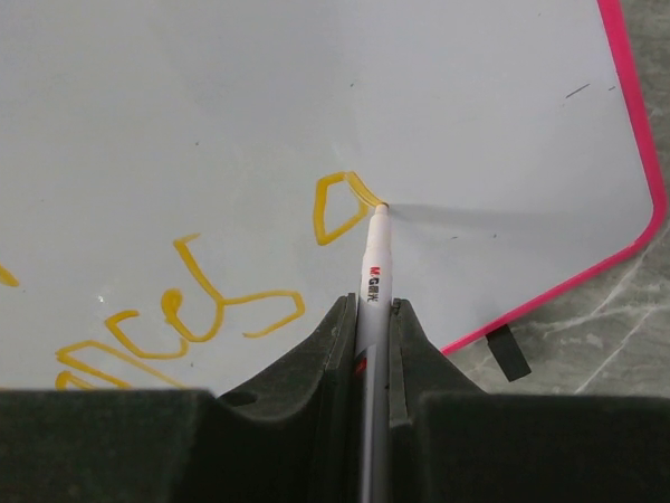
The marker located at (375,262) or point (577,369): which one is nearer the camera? marker located at (375,262)
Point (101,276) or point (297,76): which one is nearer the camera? point (297,76)
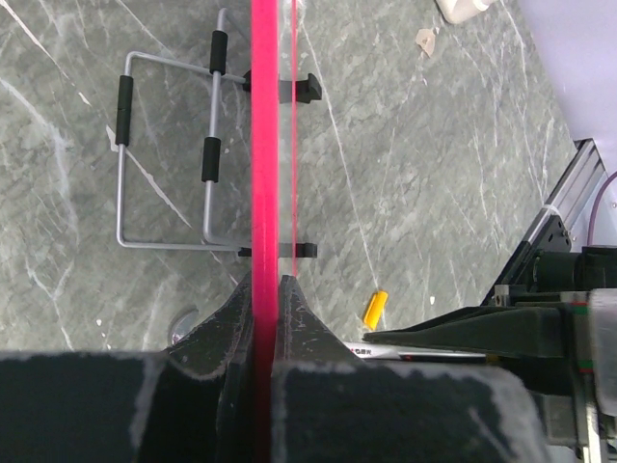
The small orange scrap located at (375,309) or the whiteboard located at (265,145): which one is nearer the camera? whiteboard
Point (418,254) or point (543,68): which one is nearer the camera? point (418,254)
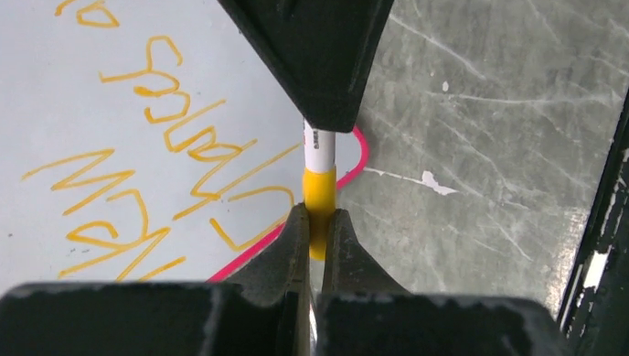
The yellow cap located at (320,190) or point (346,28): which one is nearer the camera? point (346,28)
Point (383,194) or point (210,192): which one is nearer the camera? point (210,192)
